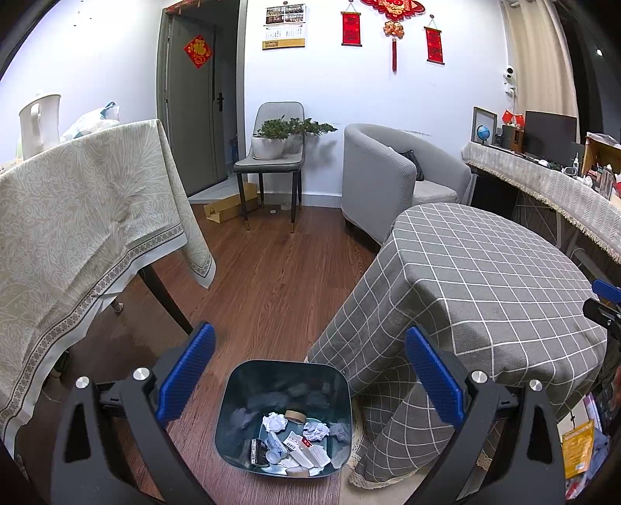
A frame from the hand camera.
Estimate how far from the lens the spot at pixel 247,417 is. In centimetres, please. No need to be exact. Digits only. 48
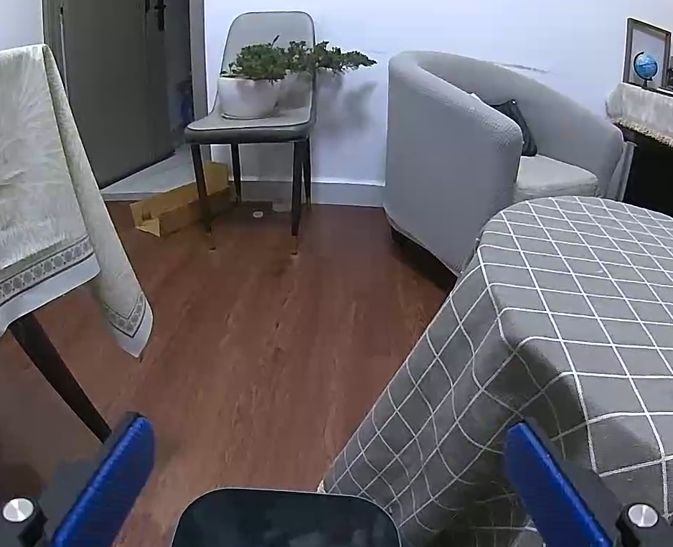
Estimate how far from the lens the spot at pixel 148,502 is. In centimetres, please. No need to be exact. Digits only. 66
